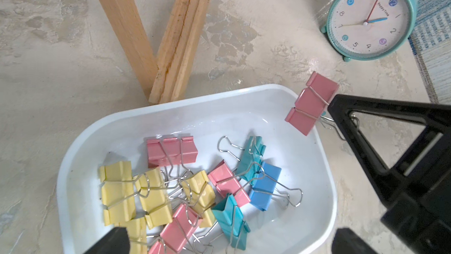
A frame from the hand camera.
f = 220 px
Input: Measuring each object's horizontal distance from the right edge of the image, which is farther, the blue clip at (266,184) or the wooden easel?
A) the blue clip
B) the wooden easel
Output: B)
Input: Is it accurate to tell a viewer of this photo that the wooden easel sits on the right side of the blue clip?
A) no
B) yes
Output: A)
Input: Going from the bottom of the image toward the top, which do you get to later: the blue clip or the wooden easel?
A) the blue clip
B) the wooden easel
Output: B)
